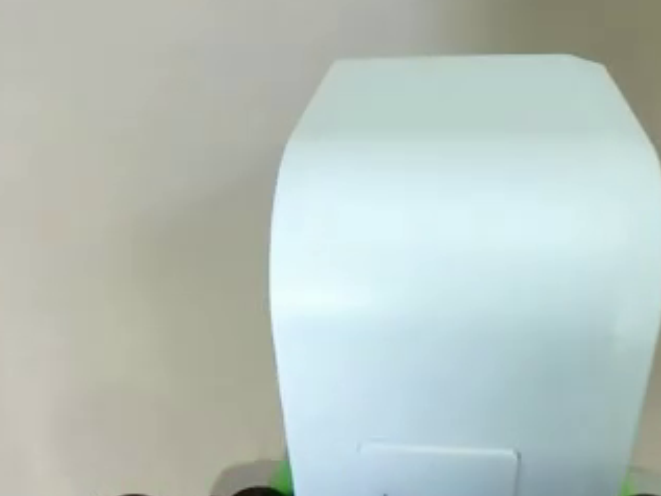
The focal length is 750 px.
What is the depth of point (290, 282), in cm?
8.9
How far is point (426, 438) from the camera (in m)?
0.096
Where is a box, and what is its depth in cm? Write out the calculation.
Position in the image: (468, 303)
Endpoints: (276, 361), (651, 361)
Apparent span = 651 - 276 = 375 px
True span ~ 4.8 cm
Distance = focal length * true span / apparent span = 750 * 4.8 / 375 = 9.6 cm
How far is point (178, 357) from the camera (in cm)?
28.9
